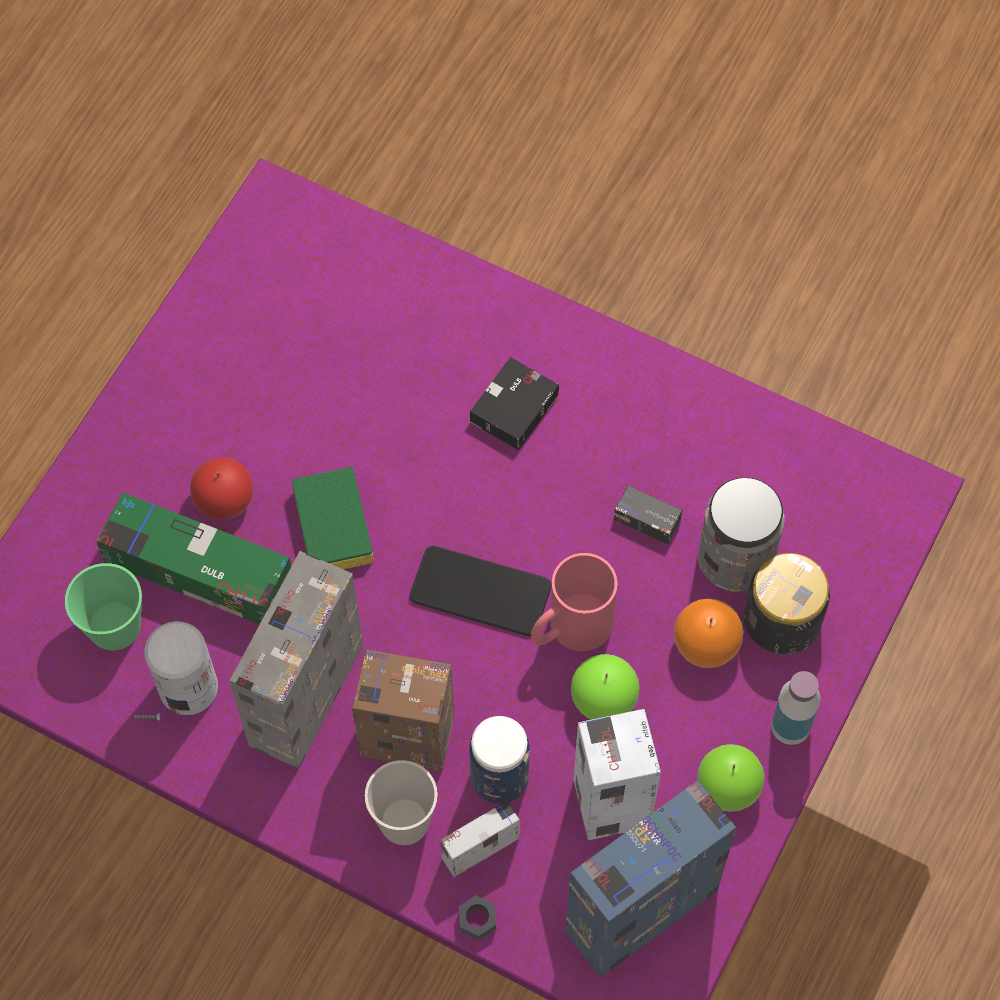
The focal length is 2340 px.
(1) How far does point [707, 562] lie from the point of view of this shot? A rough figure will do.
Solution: 2.6 metres
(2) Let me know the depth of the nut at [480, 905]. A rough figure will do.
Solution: 2.5 metres
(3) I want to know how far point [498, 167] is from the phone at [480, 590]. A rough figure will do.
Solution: 1.2 metres
